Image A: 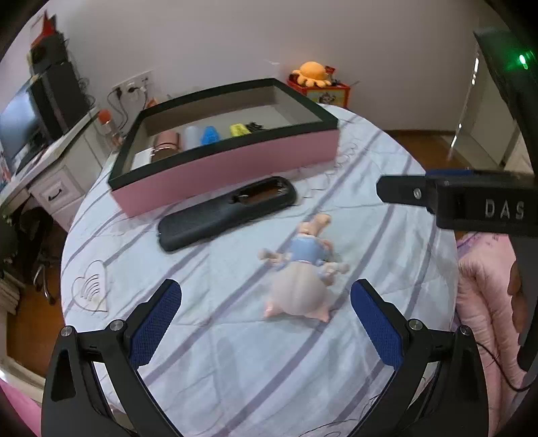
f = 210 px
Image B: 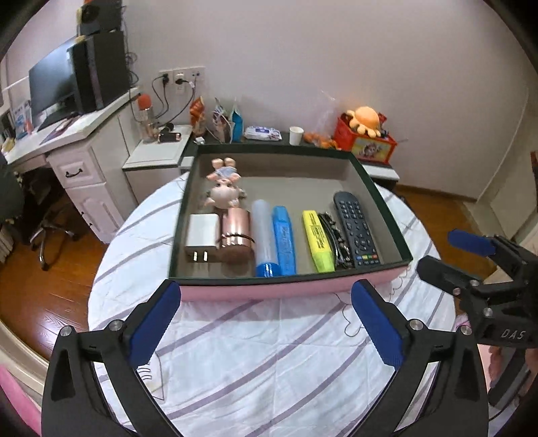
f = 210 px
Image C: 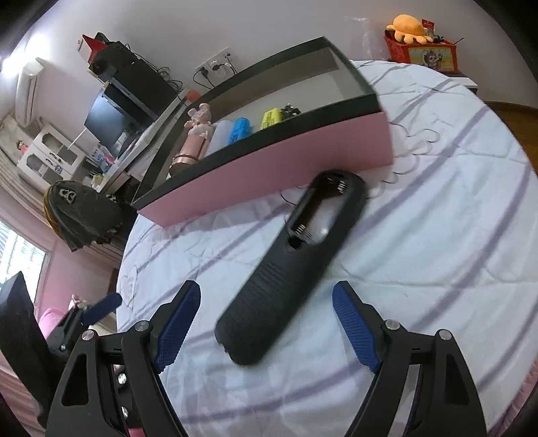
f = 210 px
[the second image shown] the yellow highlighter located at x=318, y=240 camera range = 0.26 meters
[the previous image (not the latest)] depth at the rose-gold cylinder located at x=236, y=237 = 0.22 meters
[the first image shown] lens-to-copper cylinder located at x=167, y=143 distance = 0.23 meters
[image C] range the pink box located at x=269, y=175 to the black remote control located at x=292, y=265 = 0.07 meters
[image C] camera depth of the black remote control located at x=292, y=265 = 0.12 meters
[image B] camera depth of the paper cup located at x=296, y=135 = 1.00 meters
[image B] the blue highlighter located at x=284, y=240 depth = 0.26 meters
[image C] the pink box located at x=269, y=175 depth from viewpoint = 0.16 meters
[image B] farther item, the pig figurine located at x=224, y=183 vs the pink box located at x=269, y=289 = the pig figurine
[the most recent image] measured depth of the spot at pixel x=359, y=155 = 0.13 meters
